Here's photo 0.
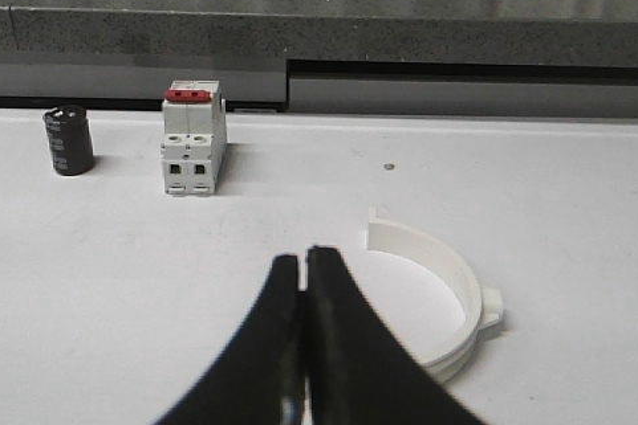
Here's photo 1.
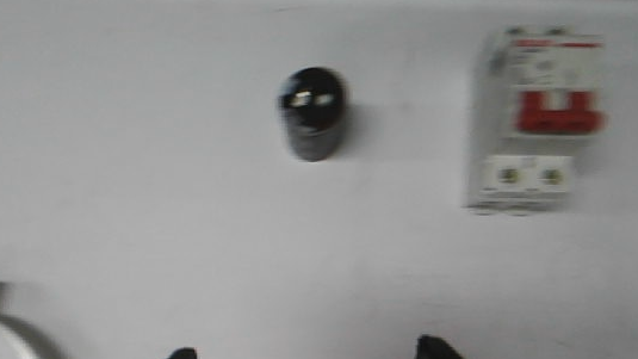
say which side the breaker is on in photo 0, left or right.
left

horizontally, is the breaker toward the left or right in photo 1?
right

